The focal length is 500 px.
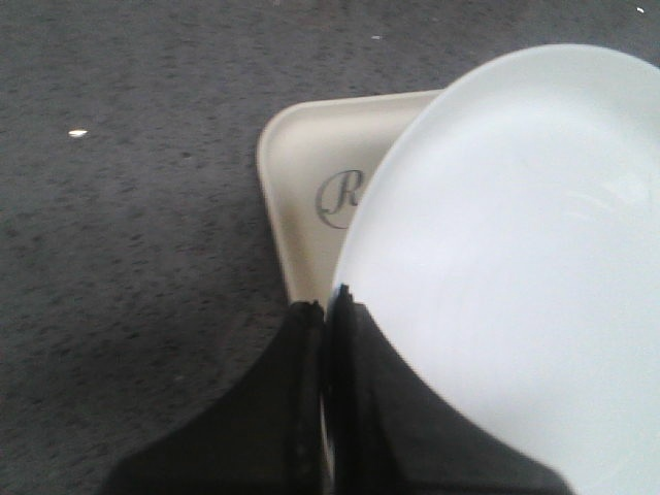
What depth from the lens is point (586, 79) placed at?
0.576 ft

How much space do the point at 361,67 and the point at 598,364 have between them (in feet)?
0.679

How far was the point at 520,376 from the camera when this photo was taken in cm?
16.7

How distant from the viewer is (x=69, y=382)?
0.203 metres

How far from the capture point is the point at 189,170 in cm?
25.0

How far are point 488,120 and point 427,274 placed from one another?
0.057 meters

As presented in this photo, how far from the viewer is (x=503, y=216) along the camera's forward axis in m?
0.171

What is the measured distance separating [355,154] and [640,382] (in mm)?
168

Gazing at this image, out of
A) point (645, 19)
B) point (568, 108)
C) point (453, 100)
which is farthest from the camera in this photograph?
point (645, 19)

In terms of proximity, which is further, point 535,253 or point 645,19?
point 645,19

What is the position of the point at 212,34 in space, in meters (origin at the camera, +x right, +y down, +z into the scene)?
(-0.066, -0.106, 0.283)

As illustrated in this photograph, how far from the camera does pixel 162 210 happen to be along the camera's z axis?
239 millimetres

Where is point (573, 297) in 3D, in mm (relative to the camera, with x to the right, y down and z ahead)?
(84, 25, 176)

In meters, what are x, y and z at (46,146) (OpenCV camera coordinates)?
(-0.130, -0.036, 0.233)

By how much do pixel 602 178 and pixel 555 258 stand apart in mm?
37

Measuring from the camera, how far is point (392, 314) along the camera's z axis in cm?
15.4

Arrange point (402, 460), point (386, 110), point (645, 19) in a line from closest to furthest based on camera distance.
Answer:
1. point (402, 460)
2. point (386, 110)
3. point (645, 19)

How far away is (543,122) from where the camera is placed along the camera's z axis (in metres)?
0.179

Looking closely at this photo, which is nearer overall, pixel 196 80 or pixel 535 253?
pixel 535 253

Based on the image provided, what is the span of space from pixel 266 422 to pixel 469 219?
11.5cm

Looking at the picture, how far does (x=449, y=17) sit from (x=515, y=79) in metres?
0.203

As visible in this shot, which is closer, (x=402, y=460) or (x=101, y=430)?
(x=402, y=460)

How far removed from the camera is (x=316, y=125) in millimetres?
277
